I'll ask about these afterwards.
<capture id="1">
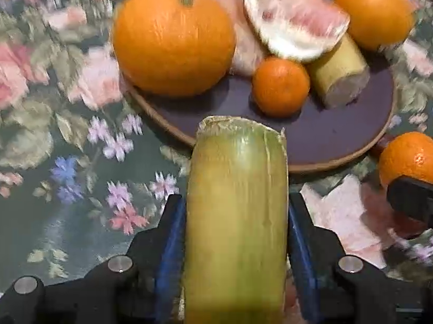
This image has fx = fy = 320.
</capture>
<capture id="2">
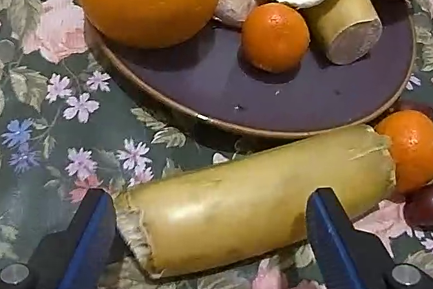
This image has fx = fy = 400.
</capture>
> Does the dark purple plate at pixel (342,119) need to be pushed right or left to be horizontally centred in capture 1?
Left.
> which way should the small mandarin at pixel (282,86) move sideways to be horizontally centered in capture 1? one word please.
Left.
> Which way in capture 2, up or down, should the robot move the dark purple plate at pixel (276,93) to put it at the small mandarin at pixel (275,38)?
Up.
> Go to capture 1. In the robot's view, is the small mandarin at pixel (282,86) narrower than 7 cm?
Yep.
